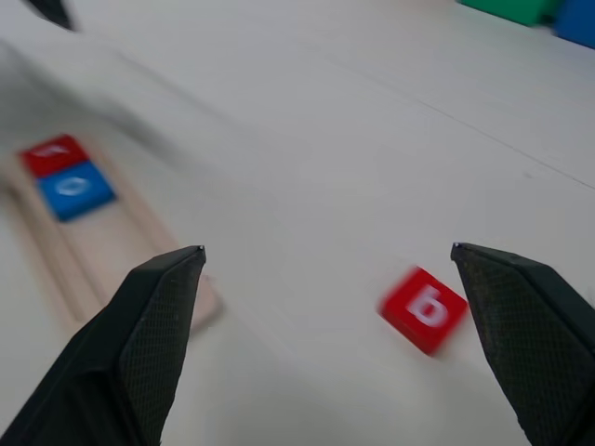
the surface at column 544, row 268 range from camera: 0.076 metres.
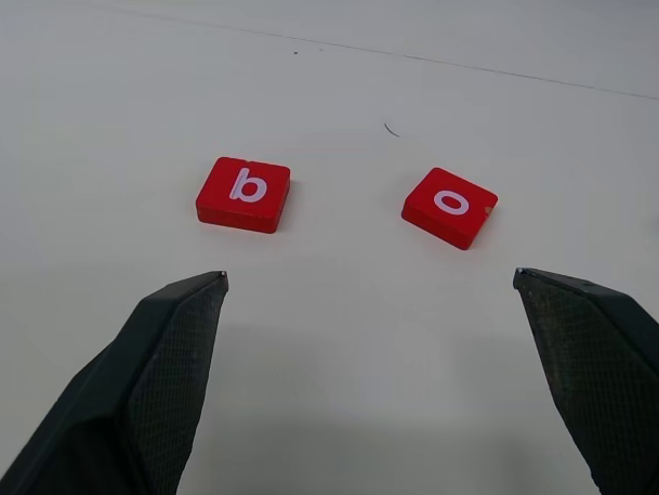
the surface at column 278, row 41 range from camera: 0.285 metres.
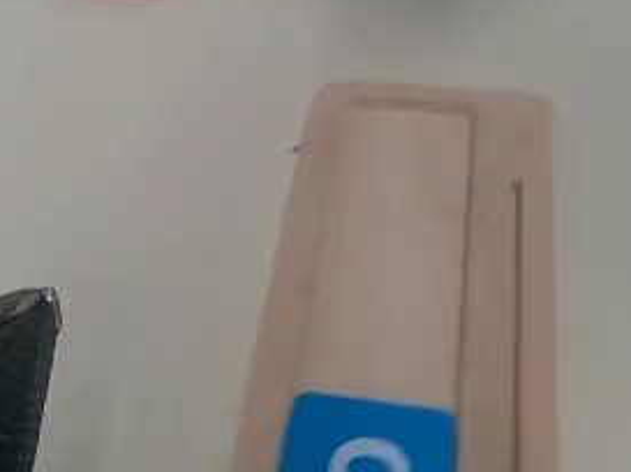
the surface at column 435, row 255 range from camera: 0.201 metres.
